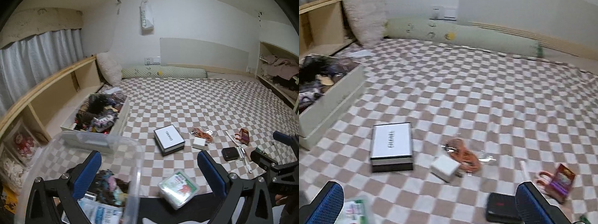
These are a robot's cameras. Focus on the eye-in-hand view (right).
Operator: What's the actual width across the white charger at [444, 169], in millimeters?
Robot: 54 mm.
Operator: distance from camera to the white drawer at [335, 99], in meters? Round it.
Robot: 0.52 m.
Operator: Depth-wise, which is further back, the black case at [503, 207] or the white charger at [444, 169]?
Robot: The white charger.
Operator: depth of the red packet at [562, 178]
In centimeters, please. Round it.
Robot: 36 cm.
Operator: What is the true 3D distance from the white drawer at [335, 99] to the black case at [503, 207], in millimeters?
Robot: 482 mm.
